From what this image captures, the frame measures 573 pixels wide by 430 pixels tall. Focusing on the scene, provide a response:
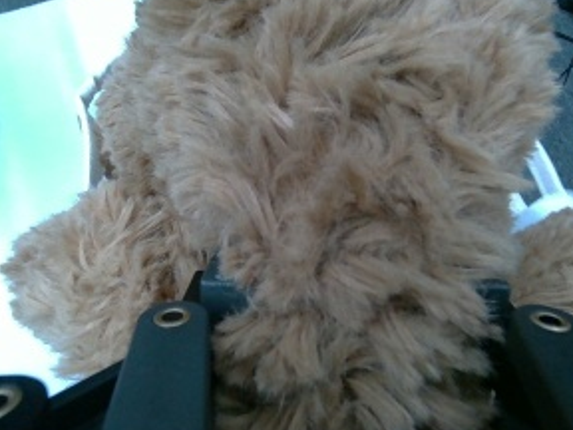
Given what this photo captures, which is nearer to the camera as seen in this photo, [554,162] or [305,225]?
[305,225]

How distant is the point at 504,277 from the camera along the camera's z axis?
7.4cm

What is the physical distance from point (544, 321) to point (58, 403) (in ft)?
0.250

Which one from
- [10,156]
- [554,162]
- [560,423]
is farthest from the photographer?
[554,162]

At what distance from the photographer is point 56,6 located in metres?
0.463

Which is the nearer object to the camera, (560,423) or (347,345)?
(560,423)

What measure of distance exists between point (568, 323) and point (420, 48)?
0.168 feet

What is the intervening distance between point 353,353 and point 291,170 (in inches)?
1.31

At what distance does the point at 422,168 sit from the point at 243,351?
1.70 inches

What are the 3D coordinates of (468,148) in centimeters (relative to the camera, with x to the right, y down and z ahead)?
(3.1, -1.1, 7.2)

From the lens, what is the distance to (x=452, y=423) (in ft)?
0.236

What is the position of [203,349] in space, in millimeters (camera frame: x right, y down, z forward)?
(-12, 20, 64)

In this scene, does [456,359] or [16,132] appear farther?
[16,132]

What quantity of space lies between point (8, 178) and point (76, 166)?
0.061 m

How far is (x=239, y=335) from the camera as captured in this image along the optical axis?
0.074 m

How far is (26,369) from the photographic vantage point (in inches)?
13.67

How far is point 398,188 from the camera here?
2.83 inches

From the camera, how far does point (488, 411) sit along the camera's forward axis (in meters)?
0.073

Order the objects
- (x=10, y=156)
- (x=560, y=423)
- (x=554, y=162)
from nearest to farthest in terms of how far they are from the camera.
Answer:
(x=560, y=423) → (x=10, y=156) → (x=554, y=162)

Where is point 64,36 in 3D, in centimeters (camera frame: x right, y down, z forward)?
(-23.2, -18.6, 45.2)

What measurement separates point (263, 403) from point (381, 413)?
0.020m

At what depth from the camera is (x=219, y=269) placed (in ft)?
0.259

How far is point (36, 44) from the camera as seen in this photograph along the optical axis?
44.7cm
